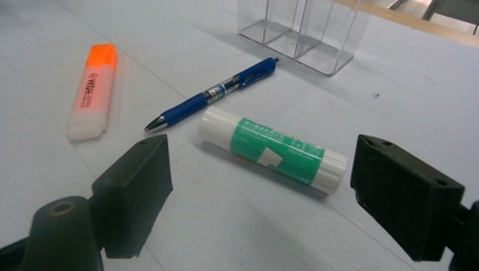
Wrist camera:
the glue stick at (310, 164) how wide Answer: 2.4 cm.
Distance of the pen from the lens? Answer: 23.1 cm.
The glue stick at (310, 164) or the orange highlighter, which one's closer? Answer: The glue stick.
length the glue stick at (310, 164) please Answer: 9.9 cm.
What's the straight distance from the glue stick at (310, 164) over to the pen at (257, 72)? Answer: 11.4 cm.
